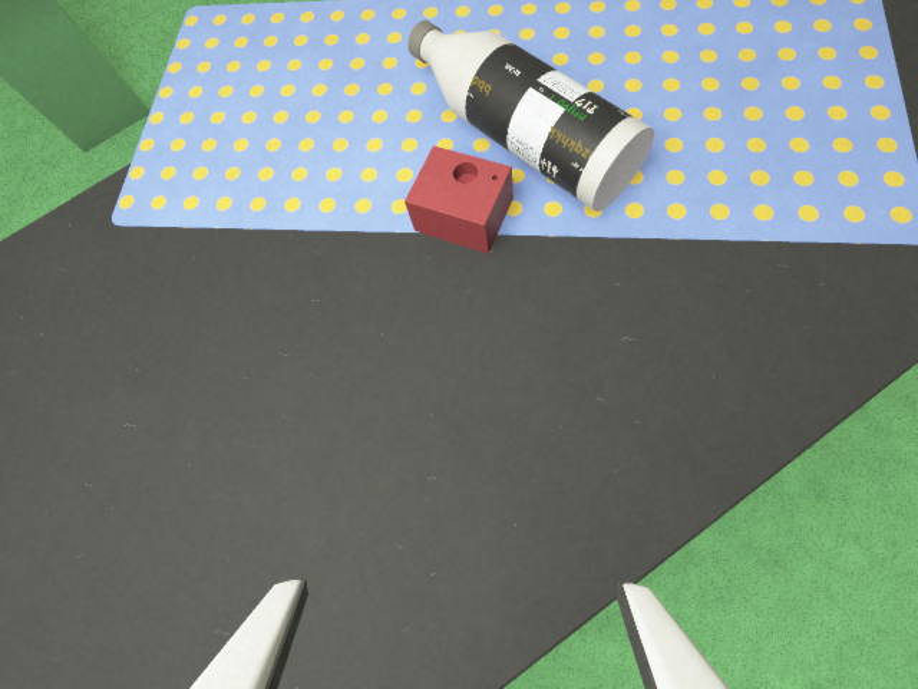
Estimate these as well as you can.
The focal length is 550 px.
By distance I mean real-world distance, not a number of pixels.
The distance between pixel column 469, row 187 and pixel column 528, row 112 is 7 cm.
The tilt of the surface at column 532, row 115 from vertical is 52 deg.
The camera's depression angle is 68 deg.
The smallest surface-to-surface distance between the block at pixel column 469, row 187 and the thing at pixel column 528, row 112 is 2 cm.
